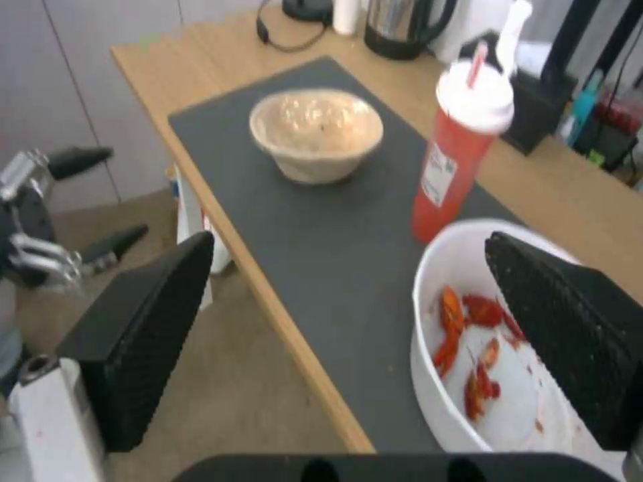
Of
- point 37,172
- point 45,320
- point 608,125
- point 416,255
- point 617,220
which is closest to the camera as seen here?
point 37,172

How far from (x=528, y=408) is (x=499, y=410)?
3.6cm

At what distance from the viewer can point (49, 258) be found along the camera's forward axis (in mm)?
291

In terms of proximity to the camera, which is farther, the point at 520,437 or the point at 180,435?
the point at 180,435

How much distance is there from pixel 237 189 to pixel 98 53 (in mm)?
1072

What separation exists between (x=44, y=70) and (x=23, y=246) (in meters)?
1.22

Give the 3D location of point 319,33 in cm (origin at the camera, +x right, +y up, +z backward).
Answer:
(-1.0, 41.0, -85.8)

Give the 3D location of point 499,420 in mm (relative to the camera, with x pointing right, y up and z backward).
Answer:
(202, -156, -370)

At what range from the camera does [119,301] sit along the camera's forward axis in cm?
8.3

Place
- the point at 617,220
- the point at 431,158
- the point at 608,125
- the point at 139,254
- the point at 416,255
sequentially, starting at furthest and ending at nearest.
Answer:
the point at 139,254 → the point at 608,125 → the point at 617,220 → the point at 416,255 → the point at 431,158

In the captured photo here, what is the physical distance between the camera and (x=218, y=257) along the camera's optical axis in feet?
4.37

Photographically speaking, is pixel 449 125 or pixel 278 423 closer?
pixel 449 125

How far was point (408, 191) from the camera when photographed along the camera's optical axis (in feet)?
1.84

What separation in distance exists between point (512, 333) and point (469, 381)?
3.55 inches

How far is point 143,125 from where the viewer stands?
1.43 meters

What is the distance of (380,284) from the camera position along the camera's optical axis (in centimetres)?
45.6

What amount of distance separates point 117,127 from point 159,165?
0.23 m

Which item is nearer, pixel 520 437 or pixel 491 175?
pixel 520 437

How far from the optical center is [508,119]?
363mm

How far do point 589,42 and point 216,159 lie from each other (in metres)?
1.19

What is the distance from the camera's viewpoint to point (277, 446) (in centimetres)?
108.6

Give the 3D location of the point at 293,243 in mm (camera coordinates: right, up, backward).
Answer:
(-43, -4, -479)

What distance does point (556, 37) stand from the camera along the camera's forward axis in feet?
2.47
